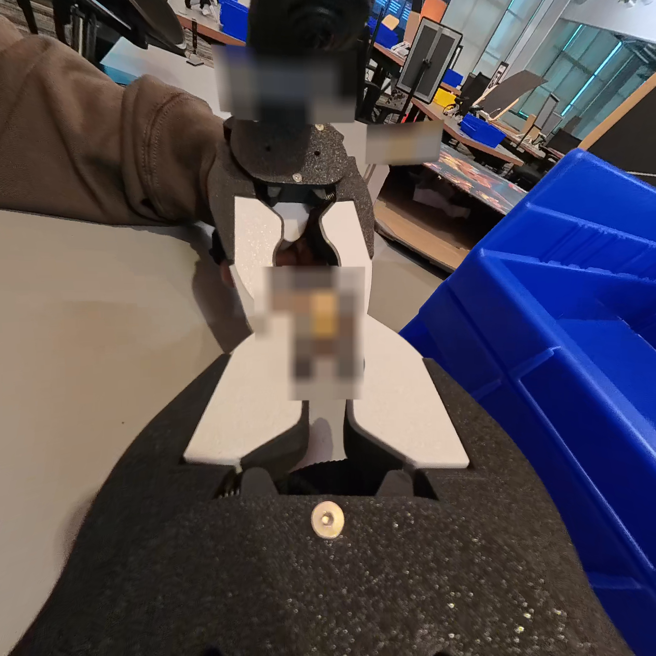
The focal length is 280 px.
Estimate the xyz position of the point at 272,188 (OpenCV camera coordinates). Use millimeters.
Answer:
(-33, -83, 164)

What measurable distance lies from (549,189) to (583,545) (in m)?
0.150

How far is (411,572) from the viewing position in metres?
0.044

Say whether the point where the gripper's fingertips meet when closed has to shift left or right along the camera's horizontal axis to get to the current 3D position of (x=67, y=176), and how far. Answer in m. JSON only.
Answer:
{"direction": "left", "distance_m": 0.199}

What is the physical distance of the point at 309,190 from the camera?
0.174 meters

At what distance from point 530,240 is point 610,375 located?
0.153 m

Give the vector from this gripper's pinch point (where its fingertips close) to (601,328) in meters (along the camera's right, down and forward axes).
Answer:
(0.262, 0.009, 0.119)

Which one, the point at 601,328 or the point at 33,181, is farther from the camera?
the point at 601,328

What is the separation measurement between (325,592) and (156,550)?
1.11 inches

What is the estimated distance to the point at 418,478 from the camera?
63 mm

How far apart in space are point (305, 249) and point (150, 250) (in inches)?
5.42

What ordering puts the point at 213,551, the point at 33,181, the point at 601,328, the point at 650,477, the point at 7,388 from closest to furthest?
the point at 213,551 < the point at 650,477 < the point at 7,388 < the point at 33,181 < the point at 601,328

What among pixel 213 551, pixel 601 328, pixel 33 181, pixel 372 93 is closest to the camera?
pixel 213 551

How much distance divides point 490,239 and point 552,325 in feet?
0.169

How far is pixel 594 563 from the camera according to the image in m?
0.103

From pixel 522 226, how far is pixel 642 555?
0.446 ft

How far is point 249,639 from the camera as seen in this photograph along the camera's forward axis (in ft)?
0.123

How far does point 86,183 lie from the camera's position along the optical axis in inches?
8.56

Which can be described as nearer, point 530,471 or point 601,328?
point 530,471

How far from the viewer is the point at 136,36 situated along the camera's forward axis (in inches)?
16.22

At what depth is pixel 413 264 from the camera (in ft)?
1.241

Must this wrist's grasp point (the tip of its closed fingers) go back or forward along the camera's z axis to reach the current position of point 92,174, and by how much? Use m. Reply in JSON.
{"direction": "forward", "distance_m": 0.070}

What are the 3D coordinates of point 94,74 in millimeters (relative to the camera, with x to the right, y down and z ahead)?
(-177, -191, 208)

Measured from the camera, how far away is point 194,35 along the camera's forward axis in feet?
4.215

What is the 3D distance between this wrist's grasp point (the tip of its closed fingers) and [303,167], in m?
0.094

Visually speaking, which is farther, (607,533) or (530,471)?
(607,533)

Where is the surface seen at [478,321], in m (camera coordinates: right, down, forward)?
(0.080, -0.004, 0.146)
